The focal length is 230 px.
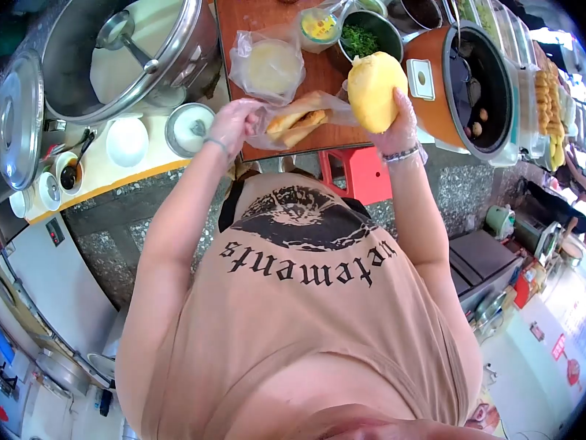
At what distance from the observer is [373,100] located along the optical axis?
24.2 centimetres

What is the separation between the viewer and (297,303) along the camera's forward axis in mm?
193

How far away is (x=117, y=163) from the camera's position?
1.884ft

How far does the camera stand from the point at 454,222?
187.0cm

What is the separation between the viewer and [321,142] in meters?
0.59

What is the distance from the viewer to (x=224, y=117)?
0.35m

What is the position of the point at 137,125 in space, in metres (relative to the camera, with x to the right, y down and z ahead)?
(-0.469, -0.293, 0.523)

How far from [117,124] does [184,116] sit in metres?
0.24

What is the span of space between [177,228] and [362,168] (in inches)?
33.10

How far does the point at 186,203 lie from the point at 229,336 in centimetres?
21.4

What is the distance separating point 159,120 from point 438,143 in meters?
0.90

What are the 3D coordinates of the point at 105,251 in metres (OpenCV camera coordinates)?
(-1.553, 0.252, 1.371)

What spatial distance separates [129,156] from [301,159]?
1.05 metres

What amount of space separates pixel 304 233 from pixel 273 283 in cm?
7.2

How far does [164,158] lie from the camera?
694 millimetres

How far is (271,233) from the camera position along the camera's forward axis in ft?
0.82

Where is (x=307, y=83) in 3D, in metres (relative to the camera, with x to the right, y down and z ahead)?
(0.040, -0.355, 0.510)

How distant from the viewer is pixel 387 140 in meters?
0.32
